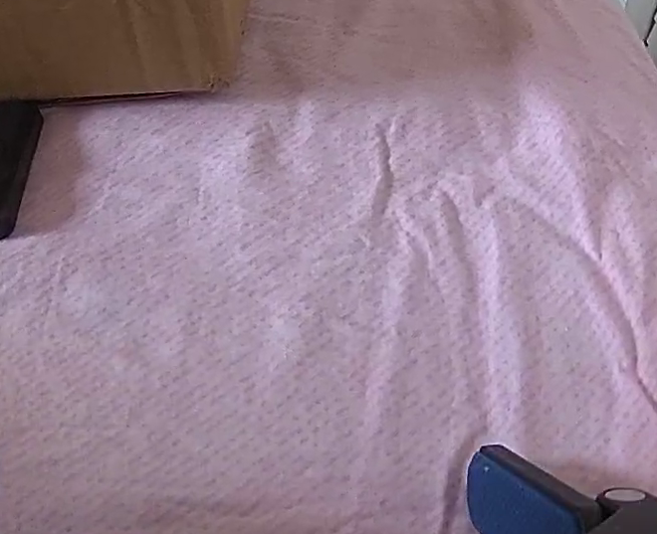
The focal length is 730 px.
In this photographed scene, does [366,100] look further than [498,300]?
Yes

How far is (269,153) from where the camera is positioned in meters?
0.208

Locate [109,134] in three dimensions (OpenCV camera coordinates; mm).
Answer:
(-65, -40, 214)

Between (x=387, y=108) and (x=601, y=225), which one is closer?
(x=601, y=225)

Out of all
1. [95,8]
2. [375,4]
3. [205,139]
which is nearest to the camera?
[95,8]

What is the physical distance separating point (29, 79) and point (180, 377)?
10.8 centimetres

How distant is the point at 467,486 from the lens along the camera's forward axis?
0.473 feet

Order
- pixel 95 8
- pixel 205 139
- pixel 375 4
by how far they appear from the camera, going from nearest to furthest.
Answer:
pixel 95 8 < pixel 205 139 < pixel 375 4

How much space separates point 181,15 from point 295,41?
5.6 cm

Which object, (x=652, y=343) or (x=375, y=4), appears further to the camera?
(x=375, y=4)

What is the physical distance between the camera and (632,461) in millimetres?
151

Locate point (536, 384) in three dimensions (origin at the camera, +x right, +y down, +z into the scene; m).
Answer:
(0.048, 0.027, 0.165)

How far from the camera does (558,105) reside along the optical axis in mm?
217

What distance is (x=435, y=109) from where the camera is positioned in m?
0.218

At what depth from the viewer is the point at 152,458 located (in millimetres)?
156

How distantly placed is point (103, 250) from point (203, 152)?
42mm

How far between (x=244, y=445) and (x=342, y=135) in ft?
0.316

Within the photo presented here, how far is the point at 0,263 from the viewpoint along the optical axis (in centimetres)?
18.6

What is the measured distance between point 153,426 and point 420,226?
8.5 cm

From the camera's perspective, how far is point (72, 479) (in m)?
0.152

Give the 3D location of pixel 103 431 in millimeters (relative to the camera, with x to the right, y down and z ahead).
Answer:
(-50, 37, 159)

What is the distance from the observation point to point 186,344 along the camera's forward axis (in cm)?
17.3

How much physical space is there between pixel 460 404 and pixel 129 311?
0.083m
